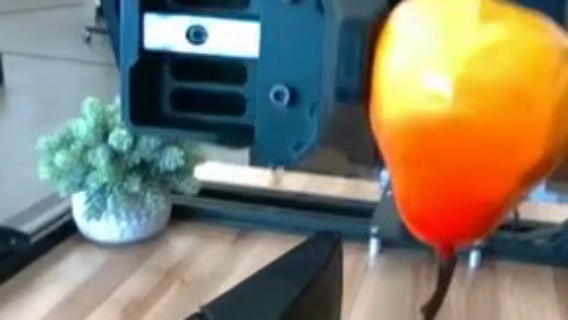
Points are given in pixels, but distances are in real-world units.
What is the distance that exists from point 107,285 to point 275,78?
509 millimetres

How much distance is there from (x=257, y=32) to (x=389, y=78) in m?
0.09

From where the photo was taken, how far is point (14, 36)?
18.600 ft

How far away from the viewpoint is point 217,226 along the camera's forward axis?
2.428 feet

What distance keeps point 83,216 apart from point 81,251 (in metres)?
0.04

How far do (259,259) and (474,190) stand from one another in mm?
590

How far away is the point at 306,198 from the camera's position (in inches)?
30.10

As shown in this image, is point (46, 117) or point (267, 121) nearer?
point (267, 121)

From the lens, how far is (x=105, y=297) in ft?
1.97

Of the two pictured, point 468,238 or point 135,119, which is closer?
point 468,238

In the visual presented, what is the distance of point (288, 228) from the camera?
719 millimetres

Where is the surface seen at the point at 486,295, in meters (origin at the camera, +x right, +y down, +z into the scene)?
(0.195, 0.131, 0.593)

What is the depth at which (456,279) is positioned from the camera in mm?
623

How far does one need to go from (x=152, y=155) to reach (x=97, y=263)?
0.12m

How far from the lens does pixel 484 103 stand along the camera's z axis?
0.08 meters

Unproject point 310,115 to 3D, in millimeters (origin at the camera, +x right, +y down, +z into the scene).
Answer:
(7, -11, 155)

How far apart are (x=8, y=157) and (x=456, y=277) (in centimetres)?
328.3

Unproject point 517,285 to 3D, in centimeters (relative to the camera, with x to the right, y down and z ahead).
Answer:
(23.3, 12.6, 60.8)

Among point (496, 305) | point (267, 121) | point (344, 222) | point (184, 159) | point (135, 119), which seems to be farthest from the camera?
point (344, 222)

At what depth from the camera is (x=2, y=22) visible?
5660 millimetres

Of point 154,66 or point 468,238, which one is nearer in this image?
point 468,238

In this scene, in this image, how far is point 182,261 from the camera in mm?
662

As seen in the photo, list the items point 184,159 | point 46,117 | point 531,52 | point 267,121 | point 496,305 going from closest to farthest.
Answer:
point 531,52
point 267,121
point 496,305
point 184,159
point 46,117
